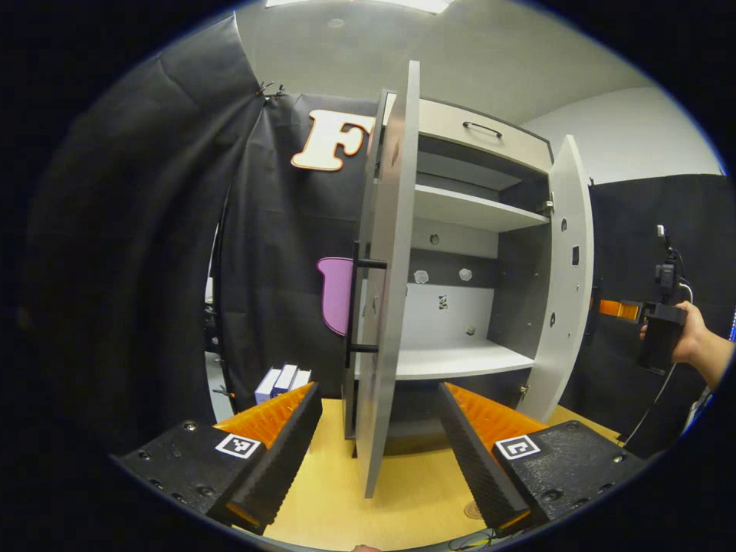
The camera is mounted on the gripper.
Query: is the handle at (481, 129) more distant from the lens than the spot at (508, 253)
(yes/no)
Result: no
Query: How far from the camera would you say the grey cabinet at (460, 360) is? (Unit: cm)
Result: around 57.2 cm
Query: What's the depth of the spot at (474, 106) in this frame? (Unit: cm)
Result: around 153.6 cm
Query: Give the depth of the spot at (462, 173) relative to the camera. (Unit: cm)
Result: around 68.3 cm
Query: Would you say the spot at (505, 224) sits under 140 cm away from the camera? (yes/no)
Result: yes
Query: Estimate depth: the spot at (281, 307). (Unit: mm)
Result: around 785 mm
